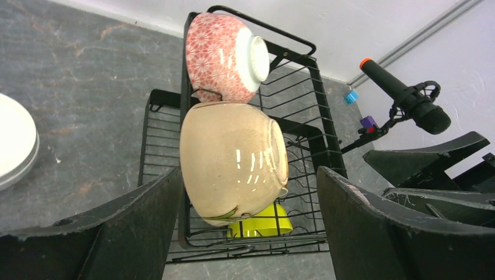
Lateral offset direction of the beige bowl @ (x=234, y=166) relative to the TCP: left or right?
Left.
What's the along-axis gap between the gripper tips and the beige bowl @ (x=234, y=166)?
2.3 cm more.
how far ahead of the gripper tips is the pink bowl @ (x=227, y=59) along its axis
14.0 cm ahead.
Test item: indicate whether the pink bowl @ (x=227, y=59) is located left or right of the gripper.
The pink bowl @ (x=227, y=59)? left.
